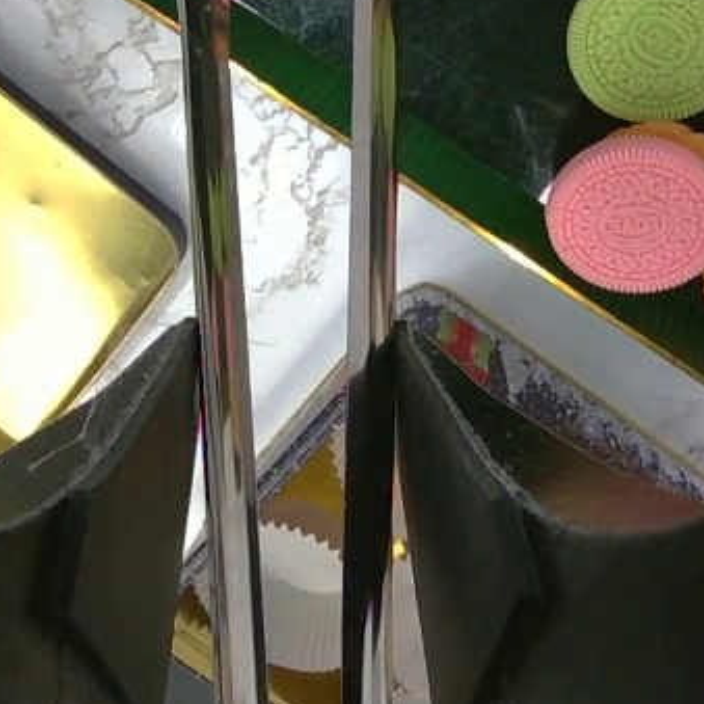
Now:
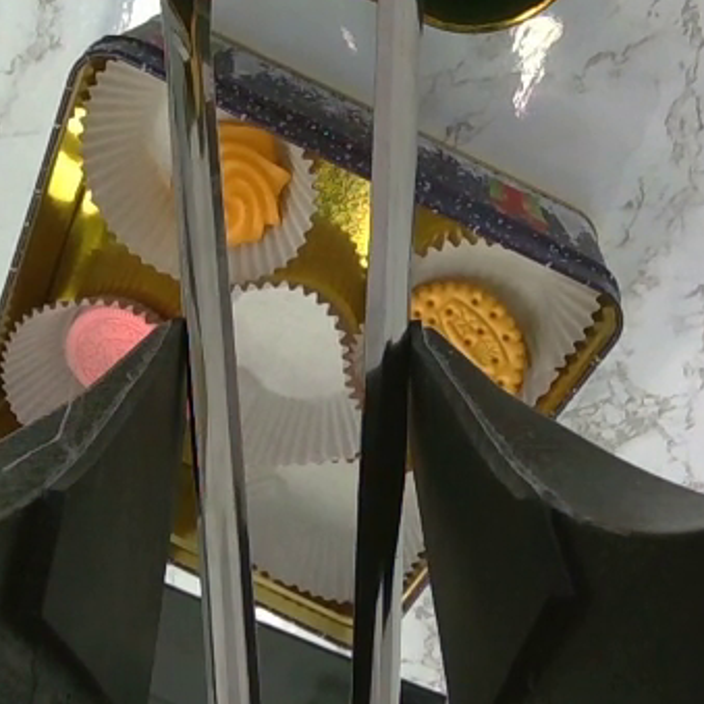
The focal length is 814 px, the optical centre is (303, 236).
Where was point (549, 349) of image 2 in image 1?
out of view
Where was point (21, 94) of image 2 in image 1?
[265, 311]
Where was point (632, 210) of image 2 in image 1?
out of view
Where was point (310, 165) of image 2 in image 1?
hidden
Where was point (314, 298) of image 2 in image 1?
hidden
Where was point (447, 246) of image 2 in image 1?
hidden
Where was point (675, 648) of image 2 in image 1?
on the gripper
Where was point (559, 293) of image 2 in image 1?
out of view
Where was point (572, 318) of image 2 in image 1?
out of view
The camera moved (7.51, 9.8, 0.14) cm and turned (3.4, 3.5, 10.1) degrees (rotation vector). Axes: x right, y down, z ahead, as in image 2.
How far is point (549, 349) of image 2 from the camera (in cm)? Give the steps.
Same point in image 1: out of view, so can't triangulate
Depth by eye ≈ 25.9 cm
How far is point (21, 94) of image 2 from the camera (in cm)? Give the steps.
Same point in image 1: (265, 311)
Lens distortion: small
Without the rotation = (265, 311) rotated by (-3.4, -3.5, -10.1) degrees = (233, 370)
Shift in y = 370 - 94 = 276 px
Pixels from centre = 370 - 236 = 134 px
Depth = (focal length * move down - pixels from centre * move ahead) / shift = (814 * 9.8 - 134 * 0.14) / 276 = (7977.2 - 18.76) / 276 = 7958.44 / 276 = 28.8 cm
